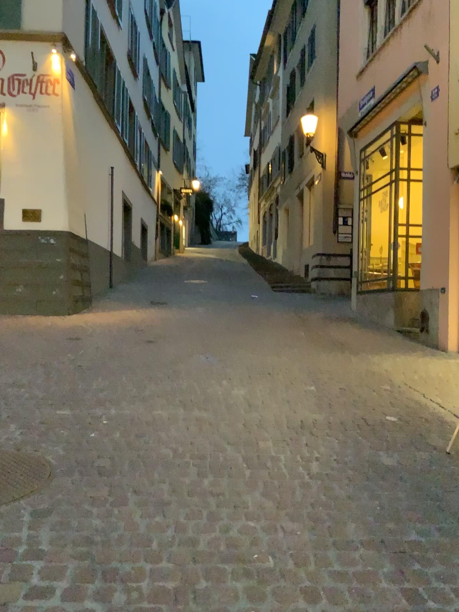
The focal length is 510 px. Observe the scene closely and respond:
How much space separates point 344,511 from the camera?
2.47m

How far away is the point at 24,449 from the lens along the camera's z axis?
2.96 meters

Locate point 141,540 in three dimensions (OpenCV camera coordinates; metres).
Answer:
(-0.37, 1.01, 2.12)

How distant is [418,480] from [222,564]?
139 cm

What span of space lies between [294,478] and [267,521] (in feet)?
1.58

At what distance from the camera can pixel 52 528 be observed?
219 centimetres

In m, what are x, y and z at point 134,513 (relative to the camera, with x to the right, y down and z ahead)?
(-0.43, 0.98, 2.32)

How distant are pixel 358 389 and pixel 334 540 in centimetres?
246

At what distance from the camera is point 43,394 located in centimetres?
403

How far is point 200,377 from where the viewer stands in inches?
190

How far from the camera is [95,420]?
351cm

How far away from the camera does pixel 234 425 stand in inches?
140

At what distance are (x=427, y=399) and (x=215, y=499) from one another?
257 cm

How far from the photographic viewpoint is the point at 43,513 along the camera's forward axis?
229cm

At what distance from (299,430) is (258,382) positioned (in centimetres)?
123

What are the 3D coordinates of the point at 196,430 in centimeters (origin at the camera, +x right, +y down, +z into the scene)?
(-22, 88, 342)

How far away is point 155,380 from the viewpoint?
465cm
